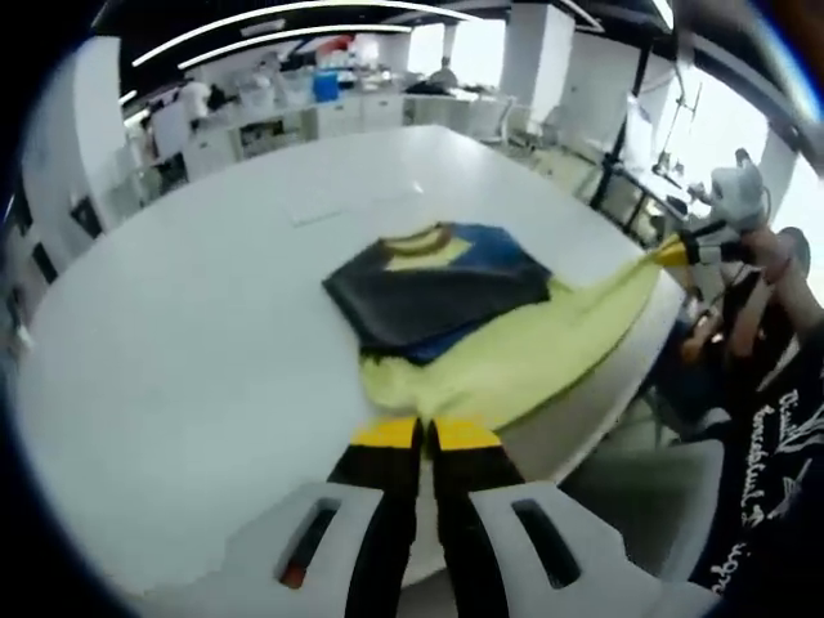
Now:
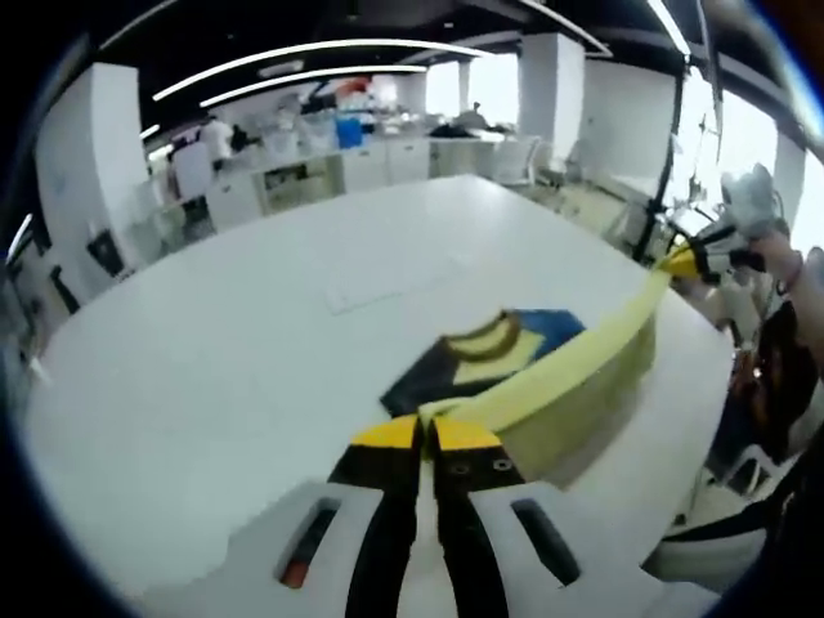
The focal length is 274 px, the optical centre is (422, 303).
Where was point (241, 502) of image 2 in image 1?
[199, 376]
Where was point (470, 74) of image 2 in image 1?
[455, 36]
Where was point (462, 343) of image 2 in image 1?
[397, 243]
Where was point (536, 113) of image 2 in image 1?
[518, 78]
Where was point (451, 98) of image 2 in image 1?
[434, 59]
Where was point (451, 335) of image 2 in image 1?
[388, 238]
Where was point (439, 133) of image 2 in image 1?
[415, 90]
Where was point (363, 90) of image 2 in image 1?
[345, 48]
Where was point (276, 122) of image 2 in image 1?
[254, 80]
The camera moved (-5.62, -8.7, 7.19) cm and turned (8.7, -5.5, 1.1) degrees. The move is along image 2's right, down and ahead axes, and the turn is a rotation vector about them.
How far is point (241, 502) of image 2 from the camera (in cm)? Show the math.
Same point in image 1: (199, 376)
Lens distortion: too large to triangulate
Estimated depth ≈ 19.6 cm
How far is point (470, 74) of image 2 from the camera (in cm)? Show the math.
Same point in image 1: (455, 36)
Lens distortion: too large to triangulate
Estimated depth ≈ 405.1 cm
